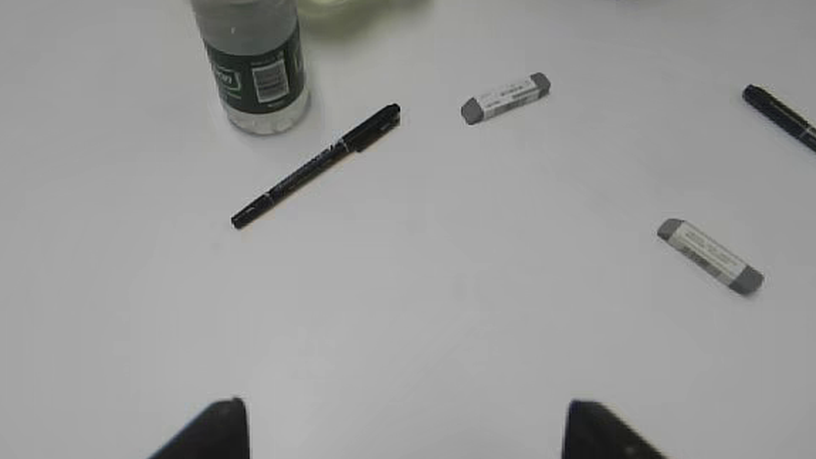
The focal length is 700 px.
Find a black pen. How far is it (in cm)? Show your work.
Position in the image: (383, 118)
Endpoints: (234, 226), (399, 110)
Apparent size = sqrt((399 - 234)^2 + (226 - 110)^2) = 202 px
True size ≈ 13.8 cm
Depth = focal length * true size / apparent size = 700 * 13.8 / 202 = 47.8 cm
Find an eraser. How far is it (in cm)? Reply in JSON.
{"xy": [724, 266], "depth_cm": 43.0}
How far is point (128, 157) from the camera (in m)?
0.472
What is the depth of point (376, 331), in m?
0.418
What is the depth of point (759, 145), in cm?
48.4
